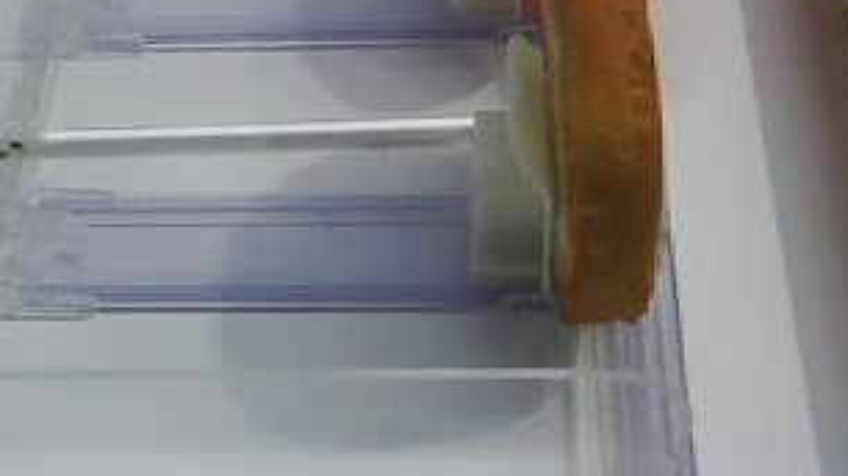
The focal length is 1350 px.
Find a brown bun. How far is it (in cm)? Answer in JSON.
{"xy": [605, 117], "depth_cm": 26.1}
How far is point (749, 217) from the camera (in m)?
0.356
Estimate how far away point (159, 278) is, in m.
0.358
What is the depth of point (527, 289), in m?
0.345
